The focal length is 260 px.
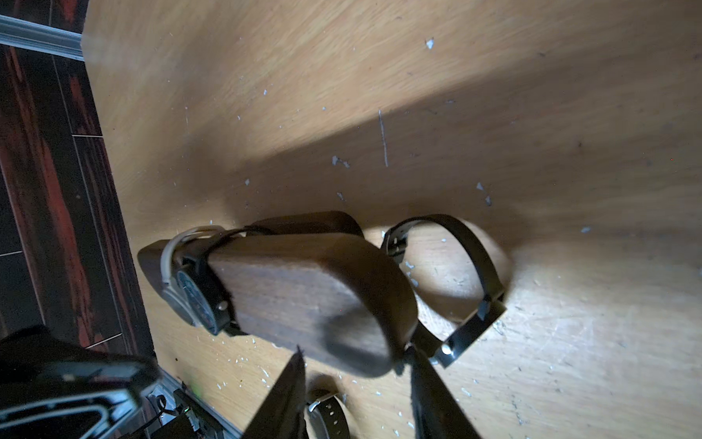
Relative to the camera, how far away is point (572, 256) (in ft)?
0.367

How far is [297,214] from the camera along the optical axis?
21.8cm

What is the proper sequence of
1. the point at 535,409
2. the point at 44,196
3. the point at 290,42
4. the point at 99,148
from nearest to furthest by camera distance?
the point at 535,409 → the point at 290,42 → the point at 44,196 → the point at 99,148

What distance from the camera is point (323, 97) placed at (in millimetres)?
180

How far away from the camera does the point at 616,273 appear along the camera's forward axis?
4.09 inches

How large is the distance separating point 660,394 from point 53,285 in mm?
895

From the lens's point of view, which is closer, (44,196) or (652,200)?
(652,200)

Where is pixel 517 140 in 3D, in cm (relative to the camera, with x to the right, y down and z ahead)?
(7.4, -3.2, 11.6)

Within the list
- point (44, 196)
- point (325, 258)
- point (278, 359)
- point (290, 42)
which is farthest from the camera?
point (44, 196)

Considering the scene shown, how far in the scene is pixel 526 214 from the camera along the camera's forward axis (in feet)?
0.390

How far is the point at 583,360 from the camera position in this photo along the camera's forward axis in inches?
4.56

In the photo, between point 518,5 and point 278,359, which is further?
point 278,359

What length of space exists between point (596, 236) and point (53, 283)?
0.883 metres

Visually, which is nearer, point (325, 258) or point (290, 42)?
point (325, 258)

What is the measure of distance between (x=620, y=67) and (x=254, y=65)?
0.747 feet

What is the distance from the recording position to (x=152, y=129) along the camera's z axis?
393 mm

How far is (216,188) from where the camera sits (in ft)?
0.978

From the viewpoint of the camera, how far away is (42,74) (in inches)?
22.63

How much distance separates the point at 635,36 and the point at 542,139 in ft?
0.127

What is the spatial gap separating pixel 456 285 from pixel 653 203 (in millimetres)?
82

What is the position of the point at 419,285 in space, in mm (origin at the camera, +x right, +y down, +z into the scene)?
(41, 37, 159)

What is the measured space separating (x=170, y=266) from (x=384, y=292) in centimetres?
14.5

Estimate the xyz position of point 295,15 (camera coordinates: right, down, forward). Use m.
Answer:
(-0.038, -0.132, 0.182)
